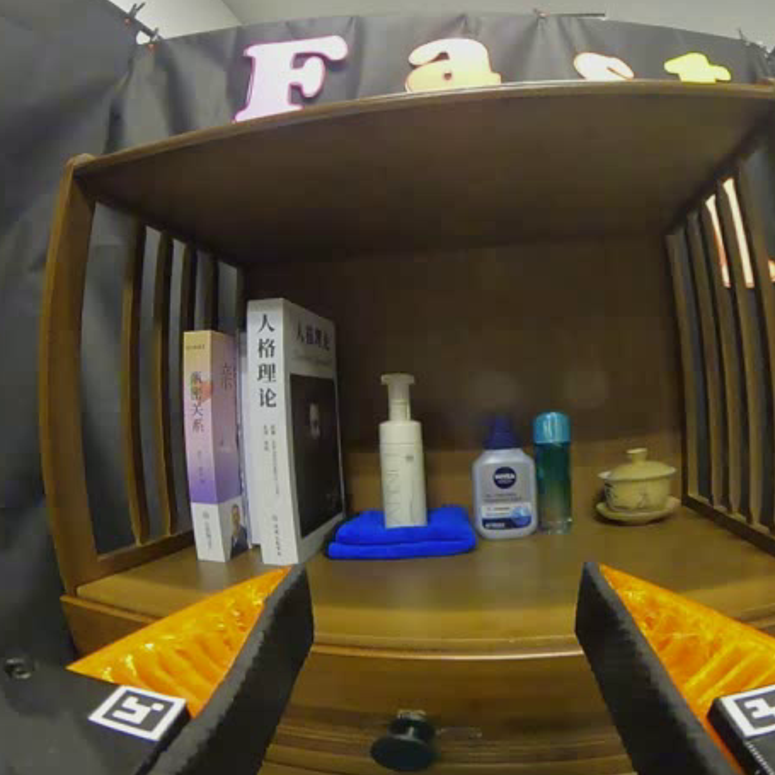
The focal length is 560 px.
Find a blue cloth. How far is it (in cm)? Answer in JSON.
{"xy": [368, 540], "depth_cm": 46.7}
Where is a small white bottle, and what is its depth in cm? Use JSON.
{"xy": [399, 430], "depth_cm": 53.6}
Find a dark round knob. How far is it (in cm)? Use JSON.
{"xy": [407, 745], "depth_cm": 25.4}
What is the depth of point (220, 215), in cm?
49.4
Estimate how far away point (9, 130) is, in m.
0.778
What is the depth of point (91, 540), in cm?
34.5
